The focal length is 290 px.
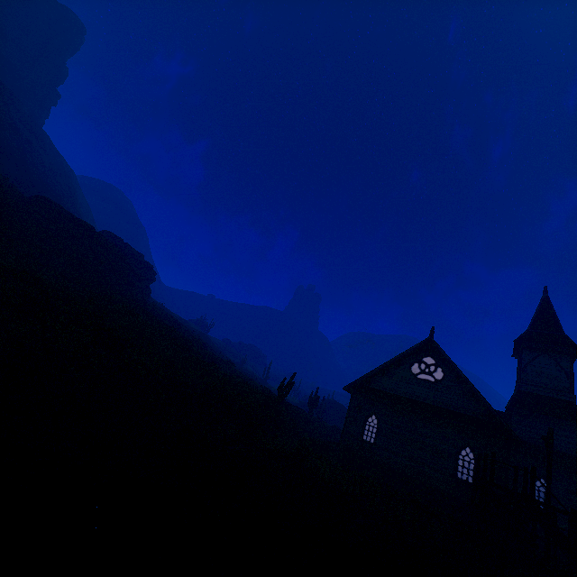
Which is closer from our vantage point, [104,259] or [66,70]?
[104,259]

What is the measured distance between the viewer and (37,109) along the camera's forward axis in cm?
5338

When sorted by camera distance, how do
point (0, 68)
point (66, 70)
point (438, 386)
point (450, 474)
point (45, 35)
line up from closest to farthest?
point (450, 474), point (438, 386), point (0, 68), point (45, 35), point (66, 70)

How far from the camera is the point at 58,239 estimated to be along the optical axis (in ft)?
83.6

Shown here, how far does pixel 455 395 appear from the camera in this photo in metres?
19.5

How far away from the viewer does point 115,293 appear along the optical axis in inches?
1077

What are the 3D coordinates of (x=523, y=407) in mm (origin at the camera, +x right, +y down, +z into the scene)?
(17769, 9038, 21828)

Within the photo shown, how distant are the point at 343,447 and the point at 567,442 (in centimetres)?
1535

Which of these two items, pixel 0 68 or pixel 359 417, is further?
pixel 0 68

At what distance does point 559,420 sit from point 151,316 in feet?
111

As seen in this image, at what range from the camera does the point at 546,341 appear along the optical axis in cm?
2338

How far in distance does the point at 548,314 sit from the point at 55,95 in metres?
84.3

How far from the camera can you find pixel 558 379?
22031mm

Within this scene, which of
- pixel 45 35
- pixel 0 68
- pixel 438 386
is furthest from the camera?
pixel 45 35

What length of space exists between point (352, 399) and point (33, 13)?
8463 centimetres

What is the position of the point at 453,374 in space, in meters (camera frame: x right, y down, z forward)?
(11.48, 6.01, 20.12)

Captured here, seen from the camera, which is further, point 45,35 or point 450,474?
point 45,35

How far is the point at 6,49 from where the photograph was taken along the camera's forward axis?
4919cm

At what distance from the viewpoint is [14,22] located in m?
50.4

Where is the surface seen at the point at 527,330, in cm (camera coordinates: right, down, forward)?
(2055, 360, 2477)

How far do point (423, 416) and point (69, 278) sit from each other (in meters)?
29.1

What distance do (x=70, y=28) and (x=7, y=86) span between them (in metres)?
18.8

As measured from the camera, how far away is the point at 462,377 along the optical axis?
19062mm
